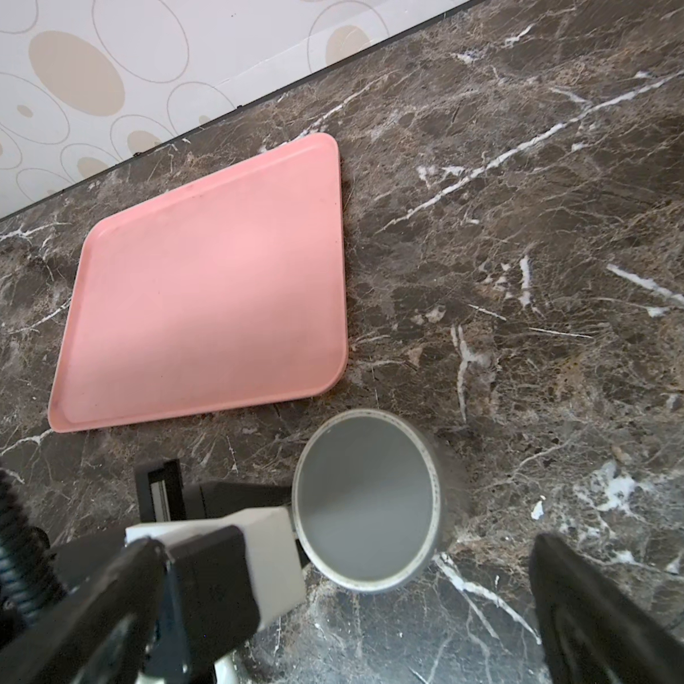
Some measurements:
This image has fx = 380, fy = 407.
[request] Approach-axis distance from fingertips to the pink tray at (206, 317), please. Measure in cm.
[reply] It's 31 cm.
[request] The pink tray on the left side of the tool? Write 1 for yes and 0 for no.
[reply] 1
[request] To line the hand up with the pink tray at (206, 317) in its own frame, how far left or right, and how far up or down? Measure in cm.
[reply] Move 14 cm left and 8 cm down.
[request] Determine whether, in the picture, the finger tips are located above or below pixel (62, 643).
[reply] The finger tips appear above pixel (62, 643) in the picture.
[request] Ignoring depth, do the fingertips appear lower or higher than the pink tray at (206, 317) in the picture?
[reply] In the picture, the fingertips appear lower than the pink tray at (206, 317).
